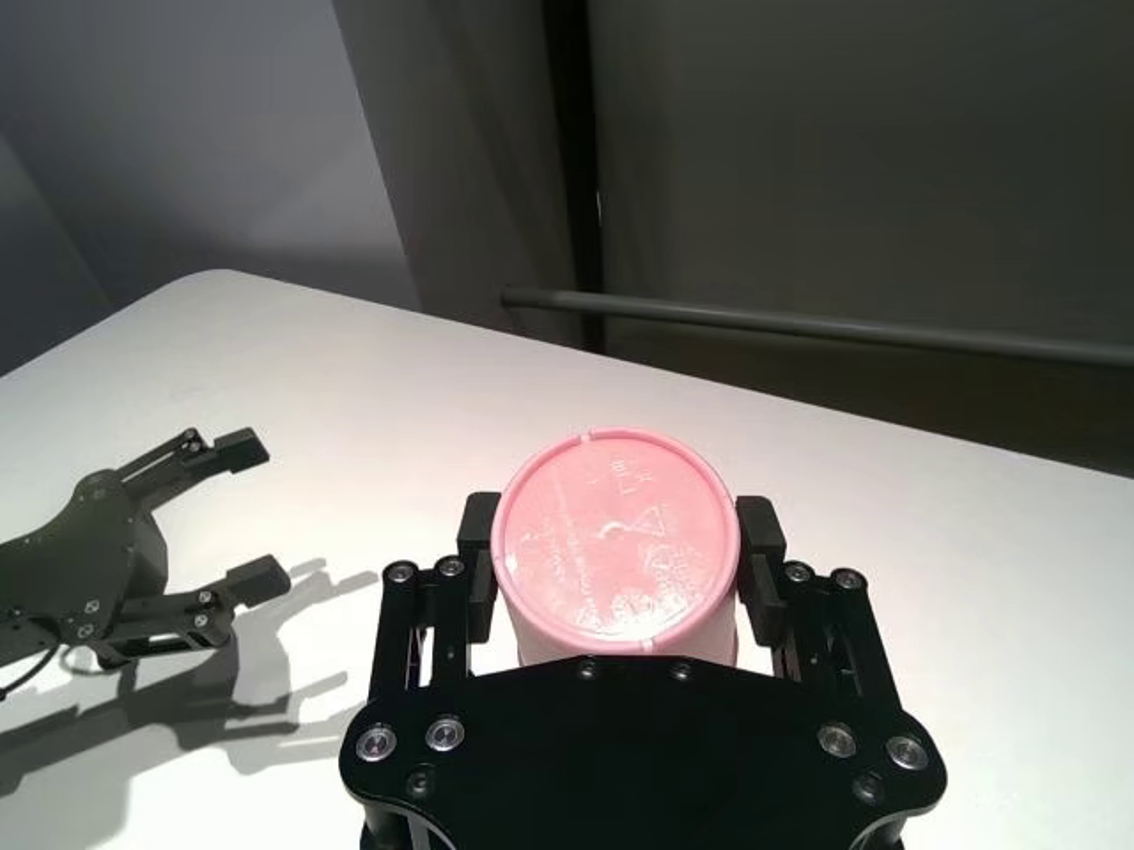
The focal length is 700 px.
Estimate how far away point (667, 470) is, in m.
0.162
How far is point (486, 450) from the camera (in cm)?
46.8
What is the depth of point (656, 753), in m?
0.102
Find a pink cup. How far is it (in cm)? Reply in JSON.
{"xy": [615, 532], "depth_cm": 15.5}
